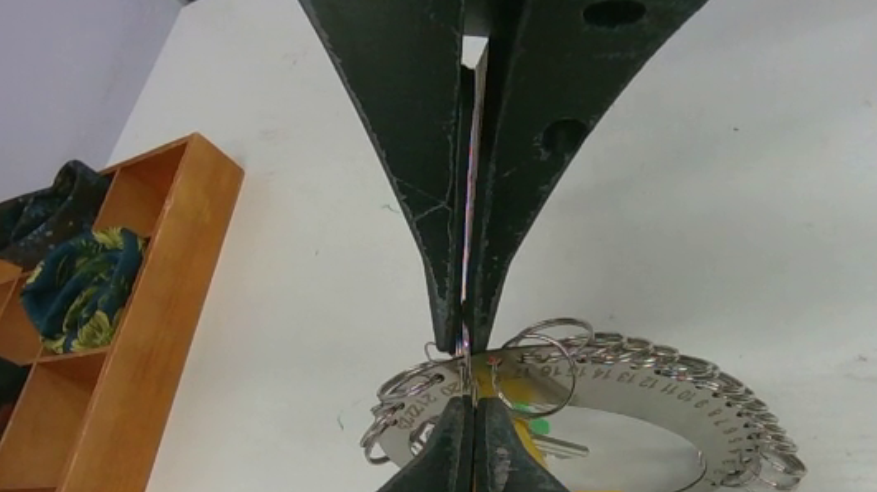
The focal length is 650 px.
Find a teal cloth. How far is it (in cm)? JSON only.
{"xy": [76, 291], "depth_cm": 43.8}
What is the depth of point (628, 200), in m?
0.311
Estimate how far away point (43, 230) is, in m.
0.454
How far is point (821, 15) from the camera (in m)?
0.306
